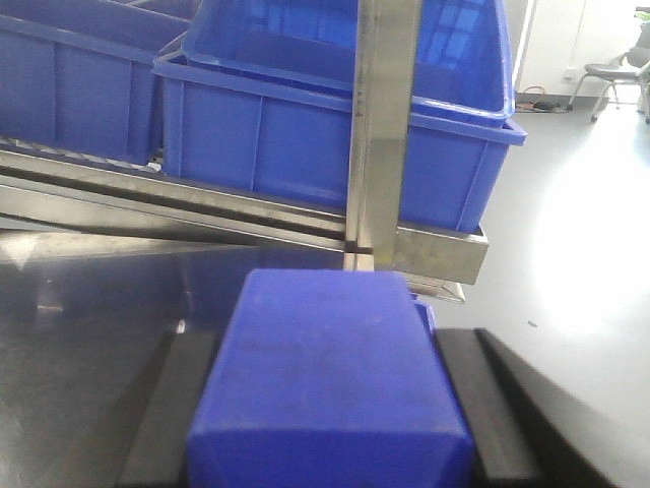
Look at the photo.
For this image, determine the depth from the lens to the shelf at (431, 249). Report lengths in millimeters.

681 mm from the camera.

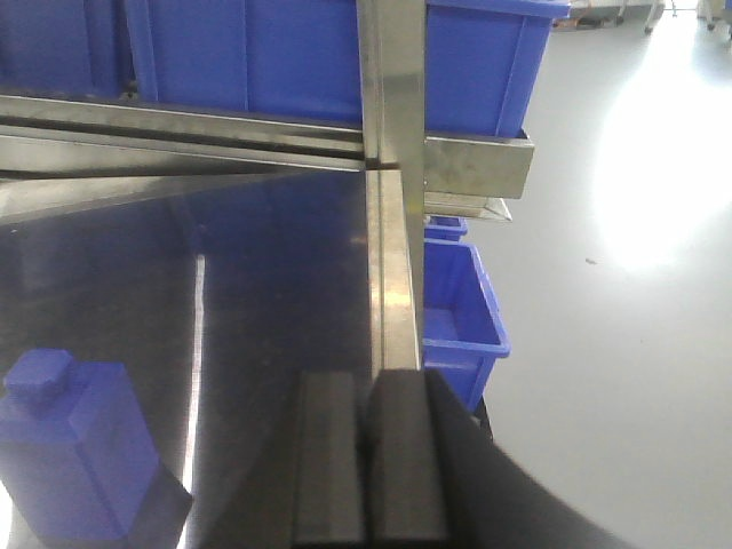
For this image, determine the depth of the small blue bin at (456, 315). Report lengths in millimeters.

1203 mm from the camera.

